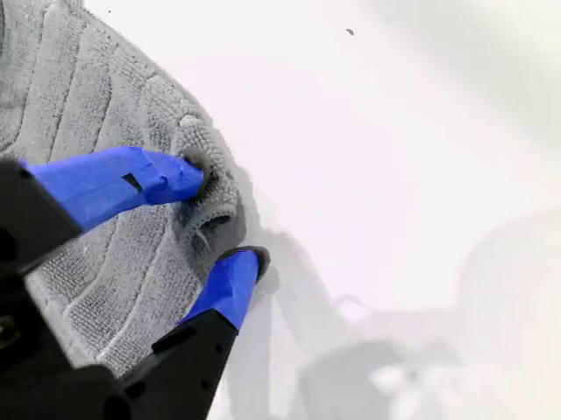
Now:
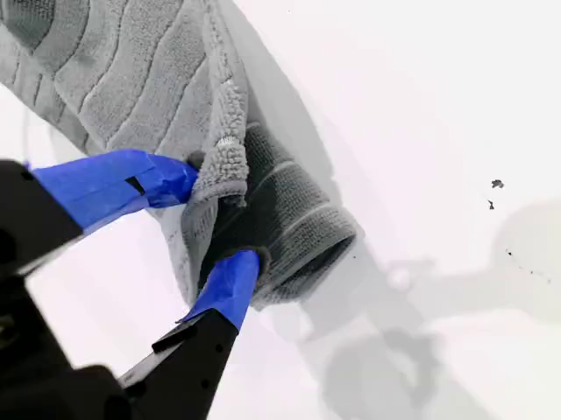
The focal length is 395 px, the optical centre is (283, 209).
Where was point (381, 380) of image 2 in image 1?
out of view
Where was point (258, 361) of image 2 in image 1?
out of view
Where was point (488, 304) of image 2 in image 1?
out of view
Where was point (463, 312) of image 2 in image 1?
out of view
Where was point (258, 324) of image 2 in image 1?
out of view
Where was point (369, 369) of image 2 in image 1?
out of view
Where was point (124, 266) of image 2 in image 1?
out of view
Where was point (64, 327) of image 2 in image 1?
out of view
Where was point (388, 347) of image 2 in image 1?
out of view
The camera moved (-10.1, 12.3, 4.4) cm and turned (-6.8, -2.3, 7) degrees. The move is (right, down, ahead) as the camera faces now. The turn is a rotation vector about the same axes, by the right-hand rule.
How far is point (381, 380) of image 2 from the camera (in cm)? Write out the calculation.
In image 1: out of view, so can't triangulate
Depth ≈ 19.7 cm
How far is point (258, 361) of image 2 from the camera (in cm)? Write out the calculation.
In image 1: out of view, so can't triangulate
Depth ≈ 22.5 cm
